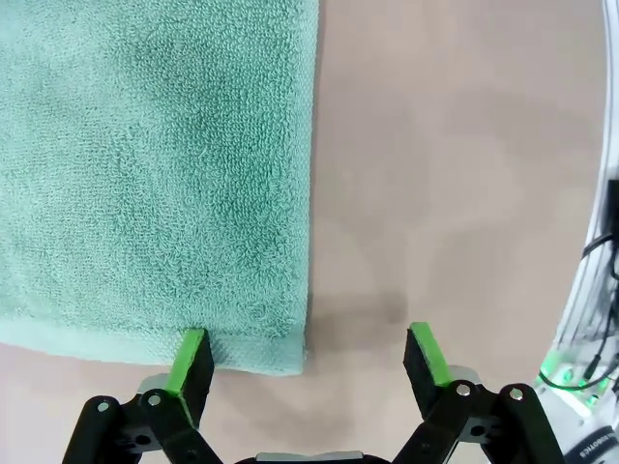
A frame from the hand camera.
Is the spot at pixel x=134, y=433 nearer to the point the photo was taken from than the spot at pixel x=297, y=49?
Yes.

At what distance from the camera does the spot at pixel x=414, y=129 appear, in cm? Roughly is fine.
That's 13 cm.

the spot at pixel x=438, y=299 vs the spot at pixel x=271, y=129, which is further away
The farther one is the spot at pixel x=438, y=299.

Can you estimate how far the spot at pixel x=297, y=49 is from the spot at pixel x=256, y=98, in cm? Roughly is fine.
Roughly 2 cm.

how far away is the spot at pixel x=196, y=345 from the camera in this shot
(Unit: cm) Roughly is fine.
Its depth is about 12 cm.

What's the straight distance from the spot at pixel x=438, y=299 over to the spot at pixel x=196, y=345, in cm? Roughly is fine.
Around 11 cm.

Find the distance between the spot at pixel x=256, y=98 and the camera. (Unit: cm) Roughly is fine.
Depth: 12 cm.

